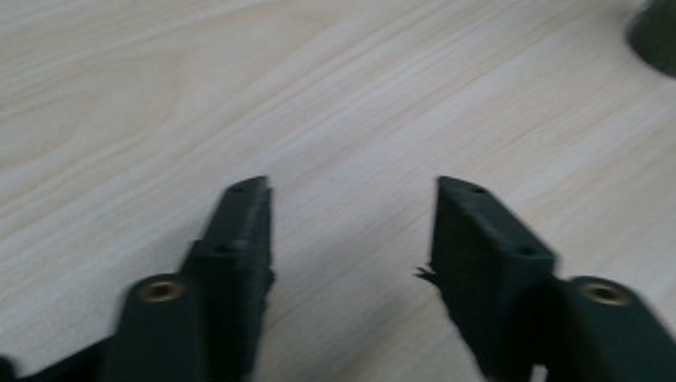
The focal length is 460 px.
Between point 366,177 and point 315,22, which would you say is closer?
point 366,177

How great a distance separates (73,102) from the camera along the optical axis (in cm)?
13.7

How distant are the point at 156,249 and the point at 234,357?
0.057 m

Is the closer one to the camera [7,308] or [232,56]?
[7,308]

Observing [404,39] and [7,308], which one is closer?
[7,308]

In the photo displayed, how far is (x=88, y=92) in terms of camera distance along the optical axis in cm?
14.0

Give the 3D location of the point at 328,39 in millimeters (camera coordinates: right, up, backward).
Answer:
(-4, 54, -163)

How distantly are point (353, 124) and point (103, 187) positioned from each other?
0.077 meters

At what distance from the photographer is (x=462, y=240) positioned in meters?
0.086

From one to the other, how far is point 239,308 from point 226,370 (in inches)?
0.42

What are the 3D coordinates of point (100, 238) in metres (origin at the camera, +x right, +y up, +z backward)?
(-0.063, -0.013, -0.119)

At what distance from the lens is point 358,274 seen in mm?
123

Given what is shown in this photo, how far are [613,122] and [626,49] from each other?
39 millimetres

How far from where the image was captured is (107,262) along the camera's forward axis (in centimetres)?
11.6

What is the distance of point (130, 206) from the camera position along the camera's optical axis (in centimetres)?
12.4

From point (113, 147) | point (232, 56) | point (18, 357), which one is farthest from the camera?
point (232, 56)

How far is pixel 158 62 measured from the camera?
149 millimetres

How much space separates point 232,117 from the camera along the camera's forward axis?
14.2 centimetres

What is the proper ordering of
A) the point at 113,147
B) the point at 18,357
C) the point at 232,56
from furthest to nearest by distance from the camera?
1. the point at 232,56
2. the point at 113,147
3. the point at 18,357

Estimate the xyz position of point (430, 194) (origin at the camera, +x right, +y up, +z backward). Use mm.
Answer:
(27, -1, -138)

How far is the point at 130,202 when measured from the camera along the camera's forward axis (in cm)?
12.5

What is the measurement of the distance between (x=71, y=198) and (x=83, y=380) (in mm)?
76

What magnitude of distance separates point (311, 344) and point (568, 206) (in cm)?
8.7
